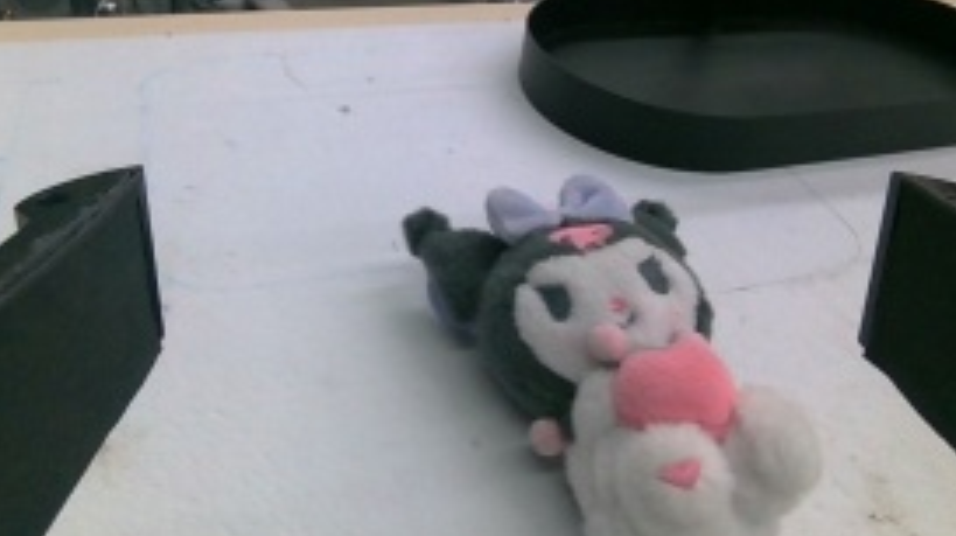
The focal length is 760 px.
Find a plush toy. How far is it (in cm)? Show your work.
Location: (565, 292)
Edge pixels: (533, 422), (709, 307)
Apparent size = sqrt((709 - 533)**2 + (422 - 307)**2) = 210 px
True size ~ 5.7 cm
Depth = focal length * true size / apparent size = 760 * 5.7 / 210 = 20.6 cm
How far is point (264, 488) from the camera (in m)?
0.200
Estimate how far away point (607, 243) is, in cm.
21.3
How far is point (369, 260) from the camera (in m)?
0.277
